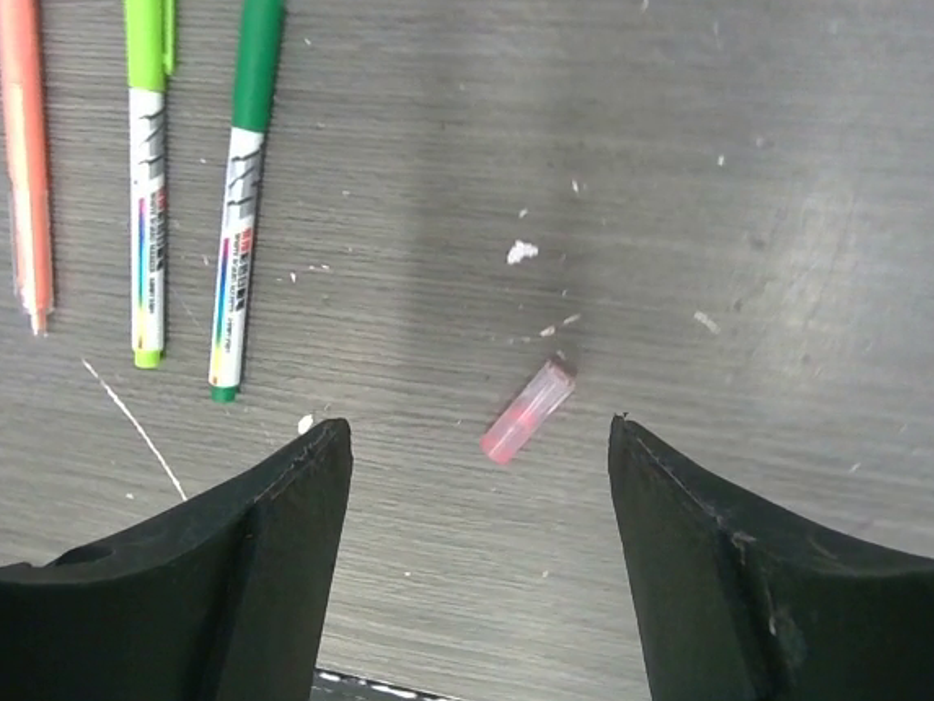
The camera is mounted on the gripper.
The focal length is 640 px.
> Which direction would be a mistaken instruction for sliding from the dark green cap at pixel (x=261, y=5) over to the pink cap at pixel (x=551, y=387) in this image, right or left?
Left.
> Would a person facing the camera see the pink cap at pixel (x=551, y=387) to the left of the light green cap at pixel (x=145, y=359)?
Yes.
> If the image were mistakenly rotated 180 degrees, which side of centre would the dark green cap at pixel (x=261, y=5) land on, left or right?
Right.
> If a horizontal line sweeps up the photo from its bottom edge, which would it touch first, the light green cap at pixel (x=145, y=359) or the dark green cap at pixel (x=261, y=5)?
The light green cap.
